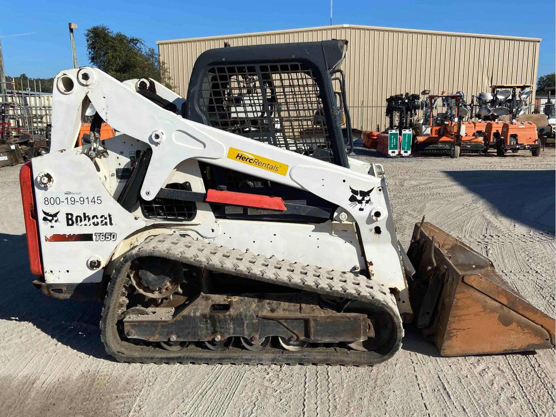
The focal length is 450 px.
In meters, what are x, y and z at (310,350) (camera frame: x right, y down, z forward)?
(0.24, 1.06, 3.37)

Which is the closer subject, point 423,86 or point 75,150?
point 75,150

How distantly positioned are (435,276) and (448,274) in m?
0.22

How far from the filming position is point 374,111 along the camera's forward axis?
2731 cm

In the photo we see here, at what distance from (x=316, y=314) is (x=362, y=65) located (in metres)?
25.8

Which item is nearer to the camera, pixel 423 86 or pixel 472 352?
pixel 472 352

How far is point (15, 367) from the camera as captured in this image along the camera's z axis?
3.44m

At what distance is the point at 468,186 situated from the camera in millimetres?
10555

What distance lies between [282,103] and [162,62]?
27816 millimetres

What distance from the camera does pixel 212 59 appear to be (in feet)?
10.9

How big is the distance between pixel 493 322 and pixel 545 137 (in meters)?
18.8

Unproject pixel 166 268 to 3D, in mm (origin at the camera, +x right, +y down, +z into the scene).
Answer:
(-805, 430, 3260)

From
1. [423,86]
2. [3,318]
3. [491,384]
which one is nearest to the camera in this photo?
[491,384]

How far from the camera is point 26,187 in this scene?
11.1 feet

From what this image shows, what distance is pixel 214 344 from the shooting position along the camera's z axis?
340 centimetres

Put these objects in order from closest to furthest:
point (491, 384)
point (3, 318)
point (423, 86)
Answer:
point (491, 384) → point (3, 318) → point (423, 86)

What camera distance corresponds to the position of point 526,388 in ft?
10.1

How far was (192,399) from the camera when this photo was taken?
119 inches

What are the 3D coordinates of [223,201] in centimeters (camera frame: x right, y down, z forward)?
(-41, -5, 333)

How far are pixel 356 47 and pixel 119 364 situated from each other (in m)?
26.1

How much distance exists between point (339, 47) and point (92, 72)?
1.79 m

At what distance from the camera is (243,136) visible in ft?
11.0

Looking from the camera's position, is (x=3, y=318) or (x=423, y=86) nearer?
(x=3, y=318)
